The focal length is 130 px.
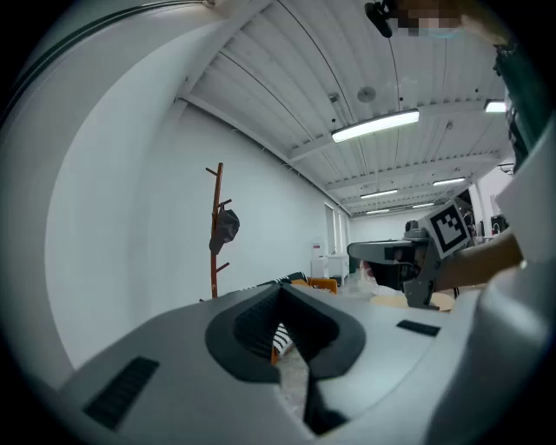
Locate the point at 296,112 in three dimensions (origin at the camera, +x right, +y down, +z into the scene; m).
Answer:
(0.226, -1.418, 1.383)

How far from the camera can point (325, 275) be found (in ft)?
7.82

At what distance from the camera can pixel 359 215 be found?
4.82 m

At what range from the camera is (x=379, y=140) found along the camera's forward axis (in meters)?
1.66

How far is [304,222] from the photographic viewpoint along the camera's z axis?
2514 mm

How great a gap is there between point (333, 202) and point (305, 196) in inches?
71.39

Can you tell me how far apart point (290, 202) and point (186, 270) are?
181.6 centimetres

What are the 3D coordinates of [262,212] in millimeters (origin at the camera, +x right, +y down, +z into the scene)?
(-217, -140, 1739)

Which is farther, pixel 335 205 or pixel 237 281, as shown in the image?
pixel 335 205

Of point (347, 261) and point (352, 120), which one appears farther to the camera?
point (347, 261)

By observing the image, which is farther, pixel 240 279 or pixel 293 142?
pixel 293 142

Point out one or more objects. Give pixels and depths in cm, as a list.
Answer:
- stand (214,276): 65.6 cm

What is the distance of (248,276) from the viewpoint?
1432 mm

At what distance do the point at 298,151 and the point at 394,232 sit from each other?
4708 mm

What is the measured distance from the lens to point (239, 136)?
5.088 feet

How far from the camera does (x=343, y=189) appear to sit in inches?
139.33

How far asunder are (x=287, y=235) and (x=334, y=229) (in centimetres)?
250.3

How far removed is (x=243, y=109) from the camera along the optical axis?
127.7 centimetres
